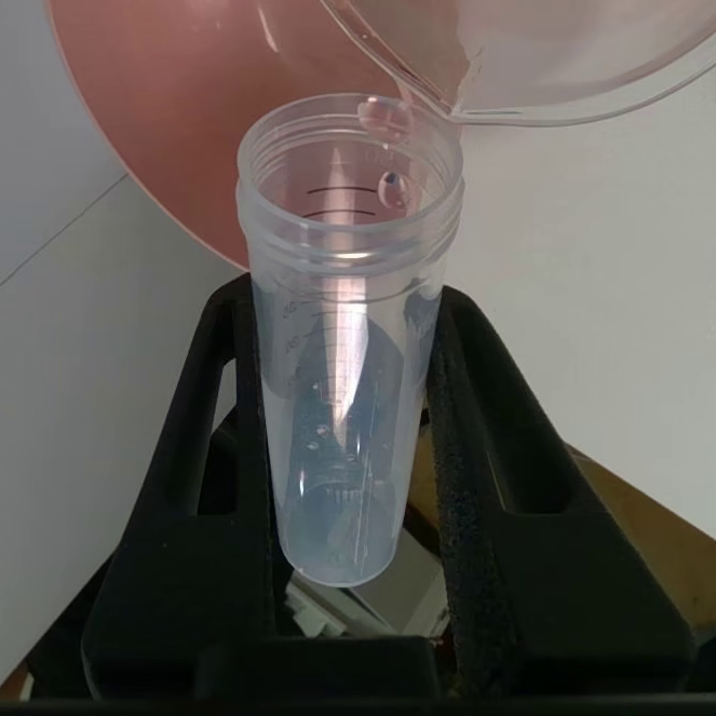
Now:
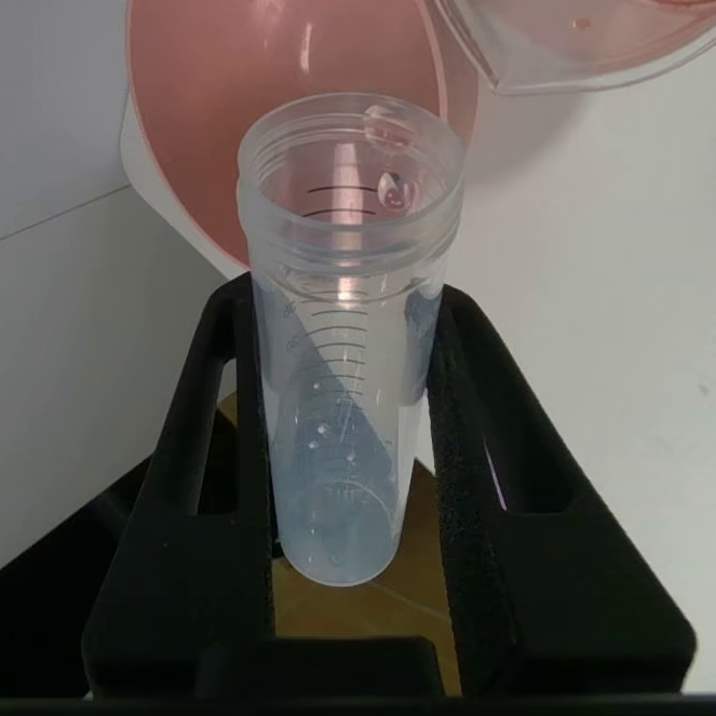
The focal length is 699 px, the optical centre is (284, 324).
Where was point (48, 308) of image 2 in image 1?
[97, 307]
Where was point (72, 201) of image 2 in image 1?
[85, 204]
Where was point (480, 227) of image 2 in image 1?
[509, 169]
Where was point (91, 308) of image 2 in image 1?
[141, 290]
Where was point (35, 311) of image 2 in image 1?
[85, 314]
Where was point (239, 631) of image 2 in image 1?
on the gripper
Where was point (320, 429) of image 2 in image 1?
moved
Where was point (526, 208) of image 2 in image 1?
[558, 143]
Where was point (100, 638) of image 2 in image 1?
on the gripper
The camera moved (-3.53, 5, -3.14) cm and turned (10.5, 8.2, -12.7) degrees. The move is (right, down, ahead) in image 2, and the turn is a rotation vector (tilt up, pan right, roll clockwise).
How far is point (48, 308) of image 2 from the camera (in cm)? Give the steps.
Match in image 1: (97, 307)
Lens distortion: small
With the camera's turn undone = (97, 307) rotated by (-10.5, -8.2, 12.7) degrees = (-22, 383)
Shift in y = 383 - 308 = 75 px
Pixels from centre = 383 - 324 = 59 px
Depth = (focal length · move down - pixels from centre · move ahead) / shift = (699 · 5 - 59 · (-3.14)) / 75 = (3495 - (-185.26)) / 75 = 3680.26 / 75 = 49.1 cm
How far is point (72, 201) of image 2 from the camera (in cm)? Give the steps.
Match in image 1: (85, 204)
Lens distortion: small
With the camera's turn undone = (85, 204) rotated by (-10.5, -8.2, 12.7) degrees = (-4, 277)
Shift in x = -4 - 72 = -76 px
Pixels from centre = -4 - 284 = -288 px
Depth = (focal length · move right - pixels from centre · move ahead) / shift = (699 · (-3.53) - (-288) · (-3.14)) / (-76) = (-2467.47 - 904.32) / (-76) = -3371.79 / (-76) = 44.4 cm
